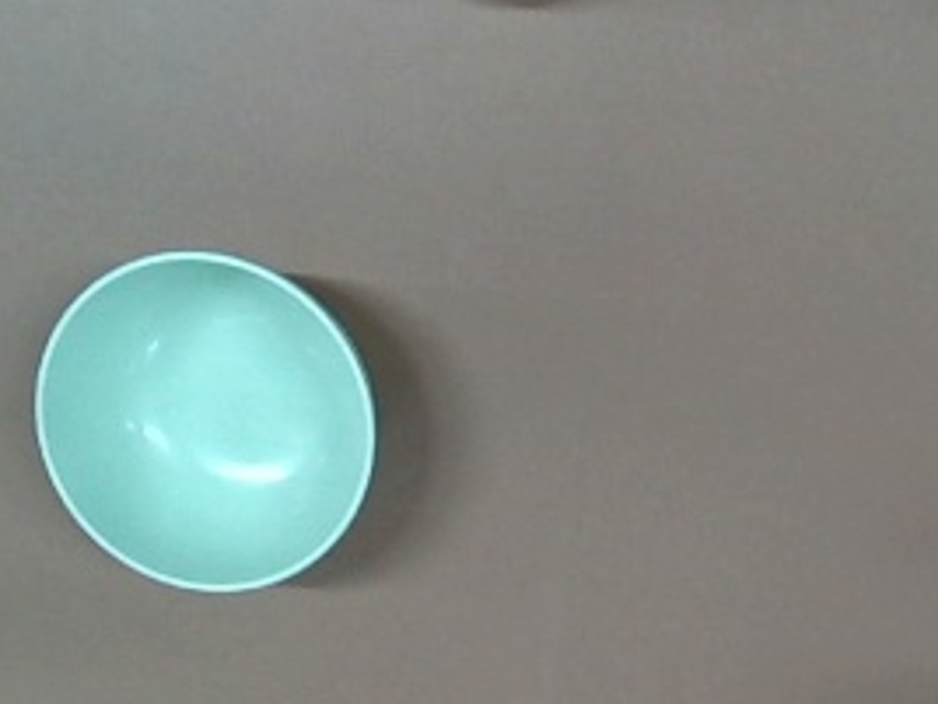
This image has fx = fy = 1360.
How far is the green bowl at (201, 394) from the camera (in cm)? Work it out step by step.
Physical size ≈ 13.7 cm
Edge pixels: (204, 253), (204, 590)
Size in the image = 590 − 253 = 337 px
Distance from the camera = focal length × physical size / size in the image = 1360 × 13.7 / 337 = 55.3 cm
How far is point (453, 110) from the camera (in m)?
0.542
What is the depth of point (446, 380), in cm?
57.1
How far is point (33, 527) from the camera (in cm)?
60.2
